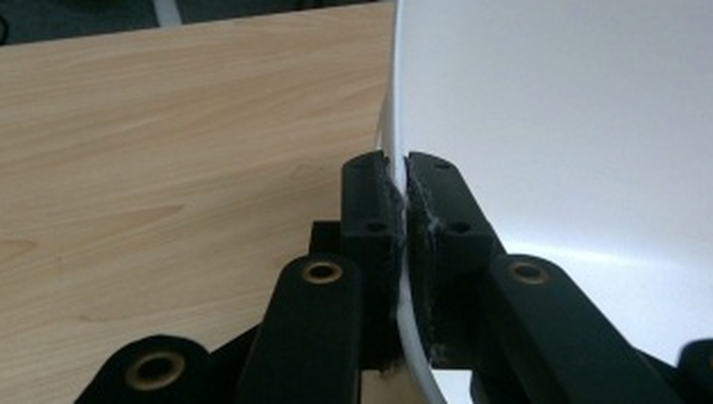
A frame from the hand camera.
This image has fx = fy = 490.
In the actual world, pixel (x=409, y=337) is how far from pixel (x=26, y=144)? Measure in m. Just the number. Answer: 0.300
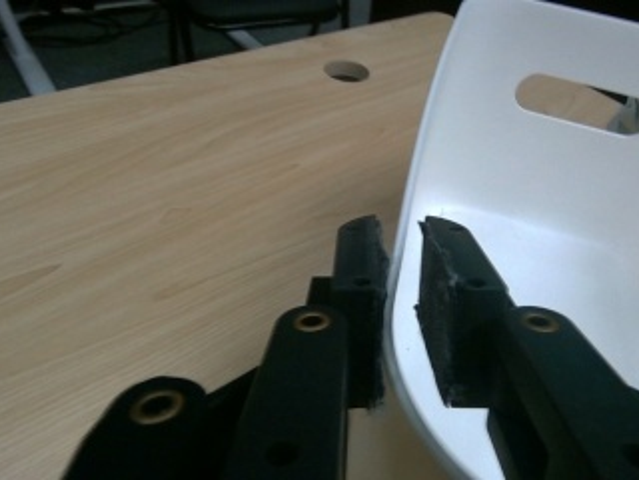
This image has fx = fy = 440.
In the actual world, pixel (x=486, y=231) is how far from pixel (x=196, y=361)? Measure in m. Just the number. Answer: 0.185
